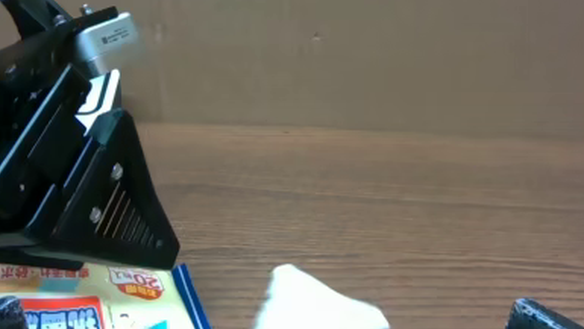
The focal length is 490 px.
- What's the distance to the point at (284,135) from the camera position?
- Approximately 0.61 m.
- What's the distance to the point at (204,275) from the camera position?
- Approximately 0.38 m.
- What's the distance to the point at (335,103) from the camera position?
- Approximately 0.62 m.
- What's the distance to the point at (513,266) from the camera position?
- Approximately 0.40 m.
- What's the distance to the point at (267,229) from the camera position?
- Approximately 0.43 m.
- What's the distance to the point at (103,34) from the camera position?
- Approximately 0.23 m.
